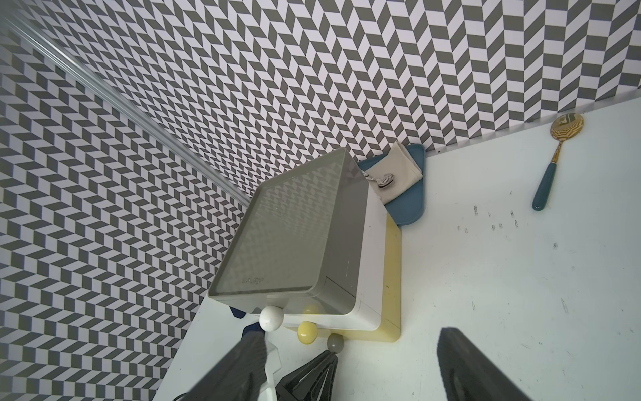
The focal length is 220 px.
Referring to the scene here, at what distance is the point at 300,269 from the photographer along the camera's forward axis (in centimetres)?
22.8

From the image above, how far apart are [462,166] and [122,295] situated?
34.95 inches

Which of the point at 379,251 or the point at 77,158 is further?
the point at 77,158

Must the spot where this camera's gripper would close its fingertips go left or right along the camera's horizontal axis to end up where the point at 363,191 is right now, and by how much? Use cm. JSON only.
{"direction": "right", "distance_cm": 4.0}

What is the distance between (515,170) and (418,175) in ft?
0.521

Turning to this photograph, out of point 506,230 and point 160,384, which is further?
point 160,384

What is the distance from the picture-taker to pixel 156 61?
0.522 m

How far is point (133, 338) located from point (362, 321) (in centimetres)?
69.6

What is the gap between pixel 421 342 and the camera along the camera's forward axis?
0.326 metres

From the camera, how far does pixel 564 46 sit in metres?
0.350

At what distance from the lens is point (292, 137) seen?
2.020ft

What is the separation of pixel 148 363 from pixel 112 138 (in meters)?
0.589

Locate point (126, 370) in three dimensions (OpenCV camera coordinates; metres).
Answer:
(-0.553, 0.390, 0.585)

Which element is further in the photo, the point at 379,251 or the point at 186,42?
the point at 186,42

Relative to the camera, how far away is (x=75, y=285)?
1.745 feet

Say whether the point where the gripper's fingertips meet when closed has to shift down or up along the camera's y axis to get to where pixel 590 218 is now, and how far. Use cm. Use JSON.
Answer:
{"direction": "up", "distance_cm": 4.1}

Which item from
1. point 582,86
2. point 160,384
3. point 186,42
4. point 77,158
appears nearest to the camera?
point 582,86

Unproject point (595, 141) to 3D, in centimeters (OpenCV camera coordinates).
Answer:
(40.1, -10.1, 34.7)

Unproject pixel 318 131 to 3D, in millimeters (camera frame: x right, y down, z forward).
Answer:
(-45, -190, 582)

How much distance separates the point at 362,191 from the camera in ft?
1.064

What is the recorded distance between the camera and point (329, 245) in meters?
0.235

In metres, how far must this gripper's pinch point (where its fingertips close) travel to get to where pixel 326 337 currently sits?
0.348

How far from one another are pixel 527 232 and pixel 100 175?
942 millimetres

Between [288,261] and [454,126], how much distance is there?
447mm

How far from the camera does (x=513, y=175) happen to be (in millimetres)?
386

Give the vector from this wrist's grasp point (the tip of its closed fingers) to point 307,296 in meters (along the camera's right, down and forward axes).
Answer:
(-0.028, 0.027, 0.121)

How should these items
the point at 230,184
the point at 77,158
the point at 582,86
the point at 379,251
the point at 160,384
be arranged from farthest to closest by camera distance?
1. the point at 230,184
2. the point at 160,384
3. the point at 77,158
4. the point at 582,86
5. the point at 379,251
